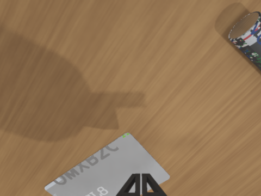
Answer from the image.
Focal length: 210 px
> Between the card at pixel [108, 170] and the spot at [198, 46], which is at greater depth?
the card at pixel [108, 170]
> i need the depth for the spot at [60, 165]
about 6.2 inches
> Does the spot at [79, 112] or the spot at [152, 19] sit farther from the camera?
the spot at [79, 112]
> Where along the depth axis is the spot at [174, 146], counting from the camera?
about 5.9 inches
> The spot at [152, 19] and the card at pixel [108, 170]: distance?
about 4.4 inches
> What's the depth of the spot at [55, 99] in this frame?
about 5.3 inches
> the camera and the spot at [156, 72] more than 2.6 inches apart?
yes
